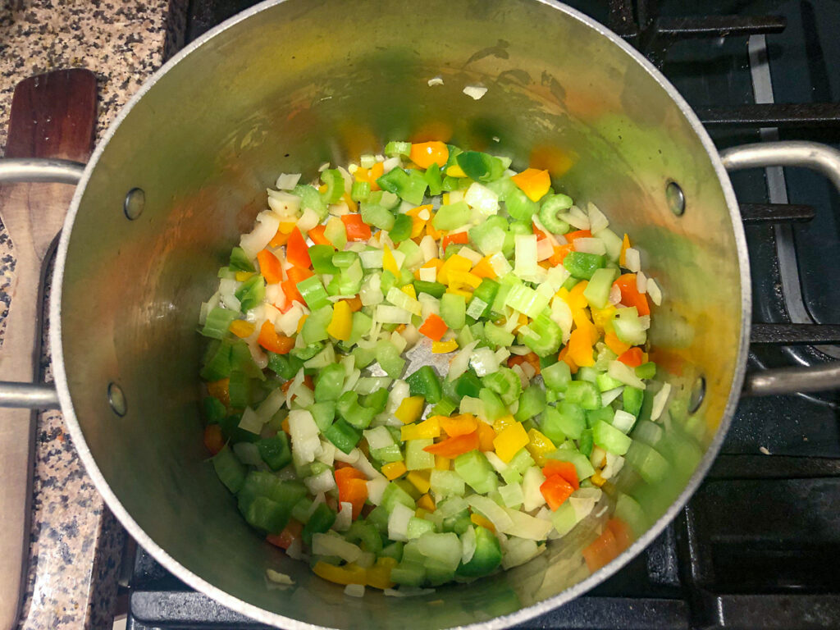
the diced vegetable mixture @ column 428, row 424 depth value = 0.406 meters
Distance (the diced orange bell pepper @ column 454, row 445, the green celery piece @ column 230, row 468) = 0.119 meters
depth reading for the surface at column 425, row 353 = 0.450 meters
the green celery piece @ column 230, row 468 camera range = 0.404 meters
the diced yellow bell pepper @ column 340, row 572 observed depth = 0.379 meters
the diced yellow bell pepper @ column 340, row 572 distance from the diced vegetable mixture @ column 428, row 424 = 0.087 meters
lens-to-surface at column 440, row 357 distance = 0.449 meters
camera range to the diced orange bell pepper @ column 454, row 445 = 0.401 meters
